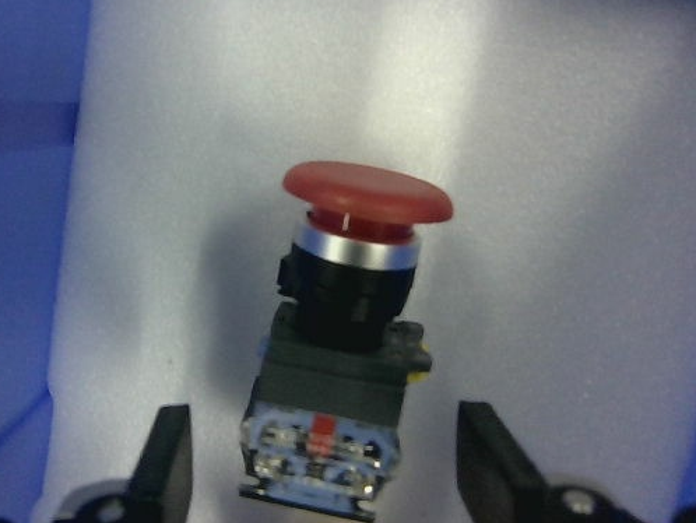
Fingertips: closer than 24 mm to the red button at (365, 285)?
no
